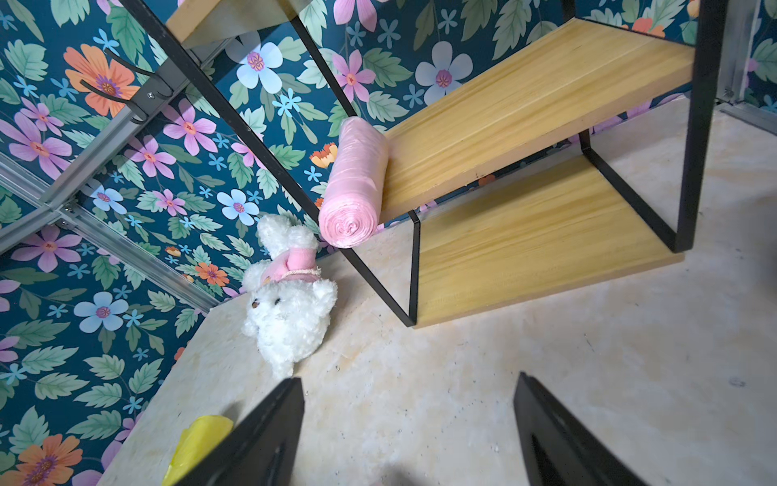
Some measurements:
The separation between the fingertips and the pink roll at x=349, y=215 measures 0.137 metres.
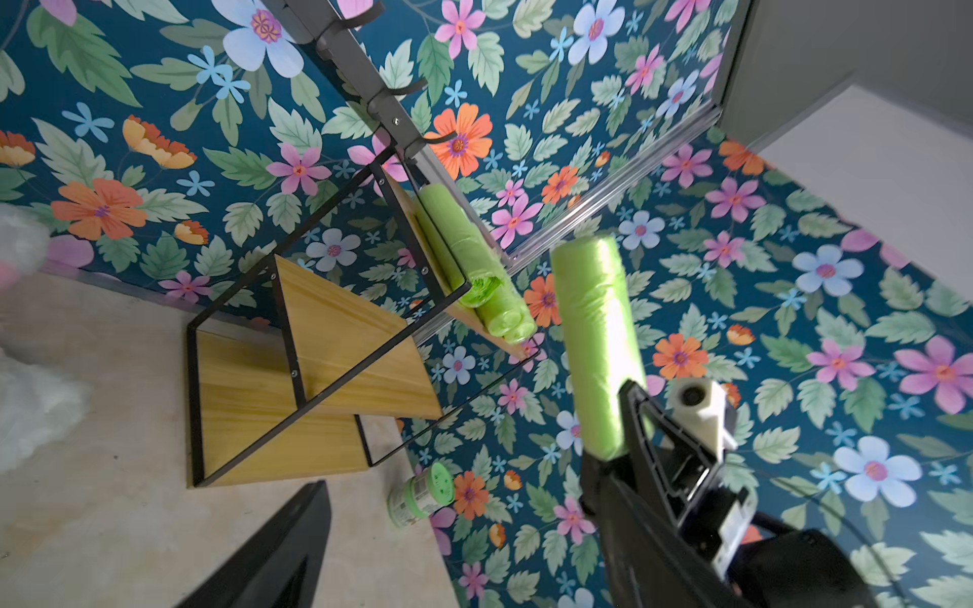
The separation between the fingertips and the green roll at x=589, y=288 measures 0.152 metres.
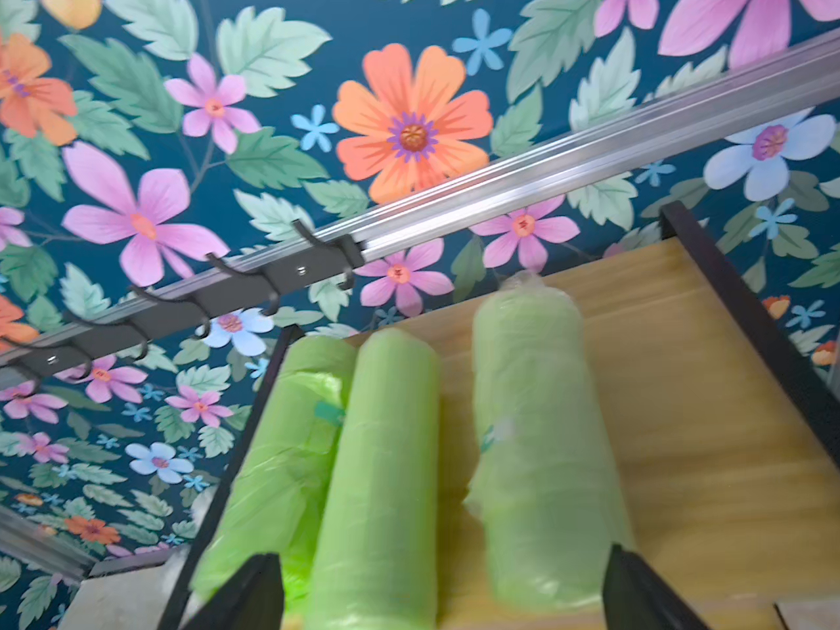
The separation between the fingertips and the lime green roll at x=272, y=519 measures 0.127 metres.
